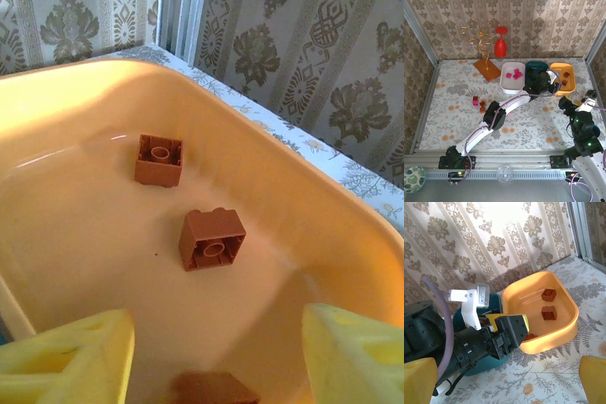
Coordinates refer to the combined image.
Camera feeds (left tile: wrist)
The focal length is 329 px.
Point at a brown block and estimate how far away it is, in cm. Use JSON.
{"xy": [213, 389], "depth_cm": 15.7}
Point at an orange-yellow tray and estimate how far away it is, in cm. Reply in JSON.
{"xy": [377, 252], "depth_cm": 16.9}
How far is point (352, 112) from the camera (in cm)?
35.7
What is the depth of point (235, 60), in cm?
42.5
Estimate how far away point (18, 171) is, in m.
0.214
